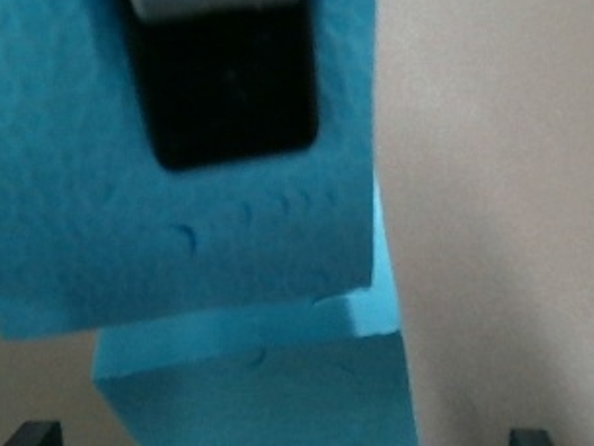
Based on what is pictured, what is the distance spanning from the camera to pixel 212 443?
0.165m

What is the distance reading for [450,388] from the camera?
0.196m

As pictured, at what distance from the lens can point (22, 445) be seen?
0.472 ft

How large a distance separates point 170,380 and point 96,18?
0.260 ft

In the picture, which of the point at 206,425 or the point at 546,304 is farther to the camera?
the point at 546,304

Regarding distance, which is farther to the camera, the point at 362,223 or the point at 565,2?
the point at 565,2

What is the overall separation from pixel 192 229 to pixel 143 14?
3.8 cm

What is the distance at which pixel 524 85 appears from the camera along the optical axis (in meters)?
0.271

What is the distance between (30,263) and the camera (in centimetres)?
11.3

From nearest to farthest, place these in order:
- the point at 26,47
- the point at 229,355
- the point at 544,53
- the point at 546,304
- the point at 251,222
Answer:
the point at 26,47 < the point at 251,222 < the point at 229,355 < the point at 546,304 < the point at 544,53

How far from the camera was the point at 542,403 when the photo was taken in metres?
0.188

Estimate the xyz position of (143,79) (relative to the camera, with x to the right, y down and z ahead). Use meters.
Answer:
(-0.018, -0.017, 0.090)

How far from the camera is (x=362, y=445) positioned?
0.553 ft

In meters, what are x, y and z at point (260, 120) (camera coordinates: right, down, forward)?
(-0.005, -0.013, 0.096)

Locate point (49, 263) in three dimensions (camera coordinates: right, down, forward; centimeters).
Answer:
(-3.6, 0.6, 11.4)

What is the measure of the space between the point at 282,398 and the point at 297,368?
10mm

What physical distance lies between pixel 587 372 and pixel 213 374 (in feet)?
0.327

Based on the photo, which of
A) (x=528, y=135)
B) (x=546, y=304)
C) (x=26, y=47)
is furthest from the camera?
(x=528, y=135)

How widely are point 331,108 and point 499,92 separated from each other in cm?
18.5

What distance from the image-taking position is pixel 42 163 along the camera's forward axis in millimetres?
102

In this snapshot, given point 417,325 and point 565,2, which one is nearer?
point 417,325

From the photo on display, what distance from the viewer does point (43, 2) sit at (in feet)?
0.289
